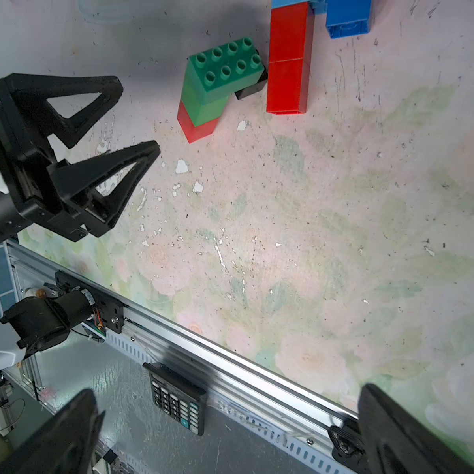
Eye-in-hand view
A ruler laid along the green brick at x=226, y=68 would read about seven centimetres.
